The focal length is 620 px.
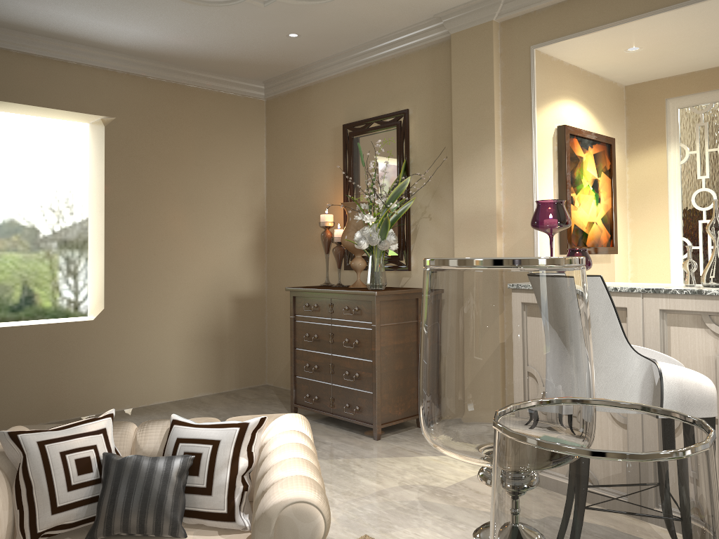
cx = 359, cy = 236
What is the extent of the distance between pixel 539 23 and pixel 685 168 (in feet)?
4.36

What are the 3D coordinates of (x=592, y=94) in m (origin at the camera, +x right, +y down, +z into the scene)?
(1.37, -0.83, 3.65)

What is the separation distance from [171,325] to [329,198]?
4.69 ft

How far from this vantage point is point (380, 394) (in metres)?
3.39

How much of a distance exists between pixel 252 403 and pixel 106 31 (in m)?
2.56

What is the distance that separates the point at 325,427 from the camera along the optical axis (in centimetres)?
364

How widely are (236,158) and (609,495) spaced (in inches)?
175

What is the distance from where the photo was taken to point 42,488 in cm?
140

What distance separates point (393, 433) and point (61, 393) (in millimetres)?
2077

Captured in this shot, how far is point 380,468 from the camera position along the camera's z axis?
9.62 ft

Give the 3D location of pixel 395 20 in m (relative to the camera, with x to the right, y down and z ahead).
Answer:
(0.21, -1.27, 3.66)

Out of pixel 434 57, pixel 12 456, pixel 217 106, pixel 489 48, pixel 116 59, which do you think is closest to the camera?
pixel 12 456

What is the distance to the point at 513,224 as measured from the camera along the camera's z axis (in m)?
3.29

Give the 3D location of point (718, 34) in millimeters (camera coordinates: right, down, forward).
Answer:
(1752, -987, 3033)

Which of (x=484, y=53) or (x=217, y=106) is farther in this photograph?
(x=217, y=106)

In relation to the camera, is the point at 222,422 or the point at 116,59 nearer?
the point at 222,422

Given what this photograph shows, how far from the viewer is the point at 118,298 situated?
4.12m

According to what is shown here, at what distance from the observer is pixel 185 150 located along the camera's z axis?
4.48 m

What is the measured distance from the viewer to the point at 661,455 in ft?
1.87

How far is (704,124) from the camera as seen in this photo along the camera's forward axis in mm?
3624

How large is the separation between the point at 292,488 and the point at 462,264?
0.64 metres

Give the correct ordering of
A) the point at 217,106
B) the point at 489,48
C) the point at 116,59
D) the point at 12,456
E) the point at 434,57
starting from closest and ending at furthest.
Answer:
the point at 12,456 < the point at 489,48 < the point at 434,57 < the point at 116,59 < the point at 217,106

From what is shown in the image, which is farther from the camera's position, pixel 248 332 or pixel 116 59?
pixel 248 332
